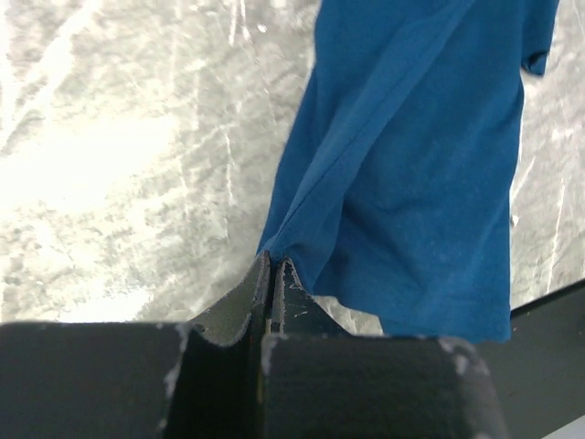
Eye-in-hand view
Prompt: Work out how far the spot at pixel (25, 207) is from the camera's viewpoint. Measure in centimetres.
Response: 20.6 centimetres.

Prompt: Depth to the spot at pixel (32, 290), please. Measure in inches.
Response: 8.3 inches.

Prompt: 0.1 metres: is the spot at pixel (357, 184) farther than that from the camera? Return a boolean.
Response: True

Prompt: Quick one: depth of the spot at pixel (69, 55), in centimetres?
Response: 20.5 centimetres.

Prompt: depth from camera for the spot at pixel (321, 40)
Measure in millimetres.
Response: 236 millimetres.

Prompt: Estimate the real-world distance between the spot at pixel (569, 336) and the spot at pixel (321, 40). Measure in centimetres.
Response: 32.6 centimetres.

